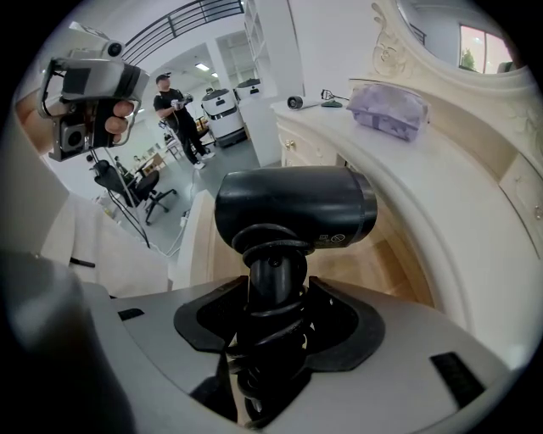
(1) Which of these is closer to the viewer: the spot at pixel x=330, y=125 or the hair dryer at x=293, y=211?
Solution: hair dryer at x=293, y=211
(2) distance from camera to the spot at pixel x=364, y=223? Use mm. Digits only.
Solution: 89
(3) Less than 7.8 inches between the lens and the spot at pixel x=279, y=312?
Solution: yes
